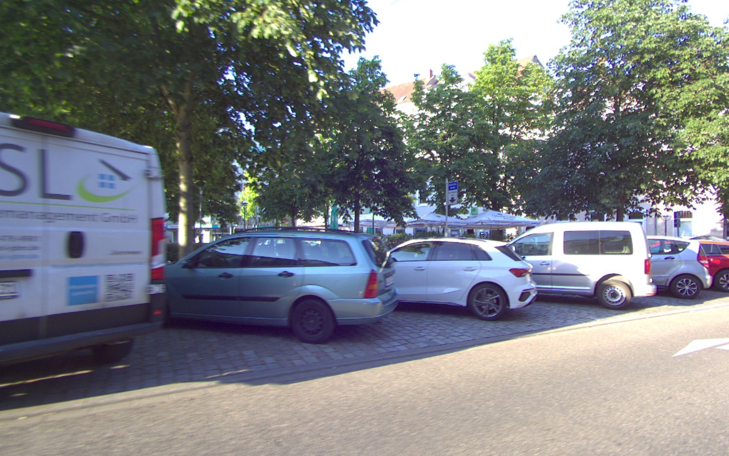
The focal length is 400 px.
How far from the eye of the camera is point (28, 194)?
3.28m

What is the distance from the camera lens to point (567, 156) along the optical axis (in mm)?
15642

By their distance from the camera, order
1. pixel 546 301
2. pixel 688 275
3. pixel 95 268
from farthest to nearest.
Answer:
pixel 688 275, pixel 546 301, pixel 95 268

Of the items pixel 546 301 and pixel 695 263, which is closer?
pixel 546 301

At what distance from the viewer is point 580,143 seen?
46.2ft

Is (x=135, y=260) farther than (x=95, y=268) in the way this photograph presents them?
Yes

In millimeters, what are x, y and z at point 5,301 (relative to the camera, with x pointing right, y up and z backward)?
(-2732, -541, -3115)

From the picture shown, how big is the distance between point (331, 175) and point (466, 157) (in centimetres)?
845

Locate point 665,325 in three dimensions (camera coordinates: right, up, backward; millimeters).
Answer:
(5122, -1599, -6630)

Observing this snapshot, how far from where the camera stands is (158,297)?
13.2ft

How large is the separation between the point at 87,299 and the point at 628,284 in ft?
30.7

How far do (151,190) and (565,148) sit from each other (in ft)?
48.4

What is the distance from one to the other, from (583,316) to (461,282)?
2.39 m

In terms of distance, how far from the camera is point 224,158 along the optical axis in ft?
35.2

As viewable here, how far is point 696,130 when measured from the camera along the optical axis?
12624 mm

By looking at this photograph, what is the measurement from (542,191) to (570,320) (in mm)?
8372

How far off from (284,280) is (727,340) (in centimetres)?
660

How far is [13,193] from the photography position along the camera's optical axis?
3210mm

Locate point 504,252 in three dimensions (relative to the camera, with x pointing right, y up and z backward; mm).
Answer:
(2525, -419, -7121)

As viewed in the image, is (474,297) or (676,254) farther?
(676,254)

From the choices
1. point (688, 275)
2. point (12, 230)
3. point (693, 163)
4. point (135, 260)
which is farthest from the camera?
point (693, 163)

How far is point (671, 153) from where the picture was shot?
1242cm

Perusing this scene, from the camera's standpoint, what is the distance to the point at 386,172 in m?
16.3
